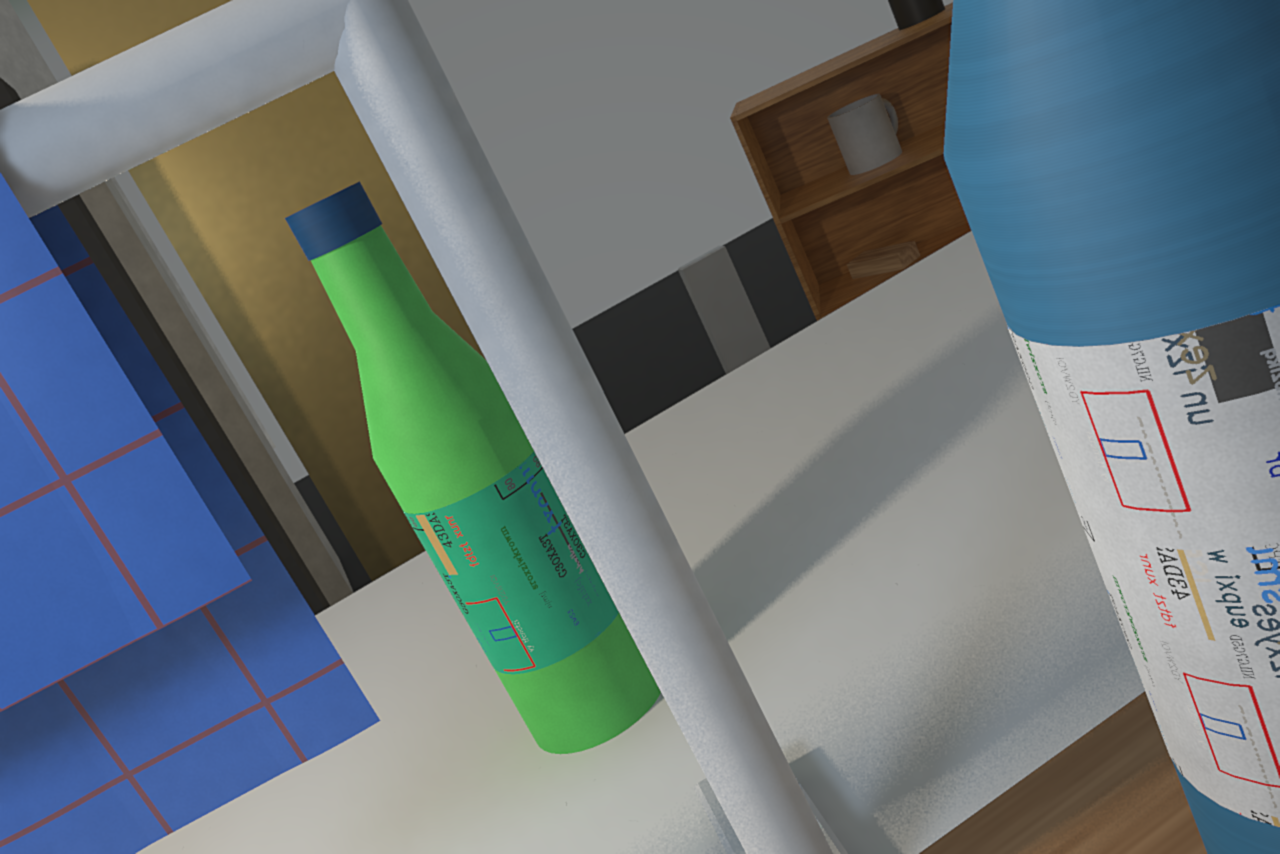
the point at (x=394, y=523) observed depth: 179.7 centimetres.
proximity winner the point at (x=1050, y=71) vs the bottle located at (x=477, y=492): The point at (x=1050, y=71).
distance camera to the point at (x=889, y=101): 168.9 centimetres.
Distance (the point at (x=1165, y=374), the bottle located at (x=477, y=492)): 27.5 centimetres.
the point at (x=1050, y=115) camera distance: 19.3 centimetres.
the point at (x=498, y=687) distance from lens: 54.9 centimetres.
